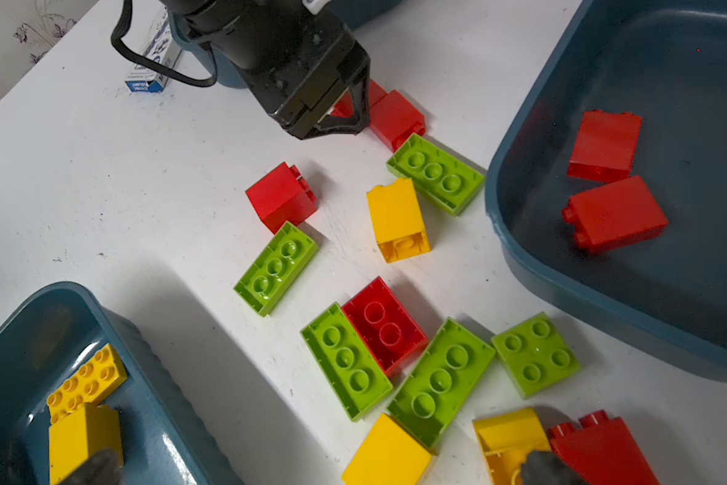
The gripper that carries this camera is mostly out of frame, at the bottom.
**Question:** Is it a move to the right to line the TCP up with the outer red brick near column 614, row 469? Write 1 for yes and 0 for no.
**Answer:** 1

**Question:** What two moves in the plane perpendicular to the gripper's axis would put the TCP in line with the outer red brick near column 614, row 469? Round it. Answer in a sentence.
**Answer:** The sideways and vertical offset from the gripper's axis to the outer red brick near column 614, row 469 is 13 cm right and 8 cm down.

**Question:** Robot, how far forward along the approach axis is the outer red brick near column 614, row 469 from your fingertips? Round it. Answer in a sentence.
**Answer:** Along the tool axis, the outer red brick near column 614, row 469 sits beyond the tool tip by 5 cm.

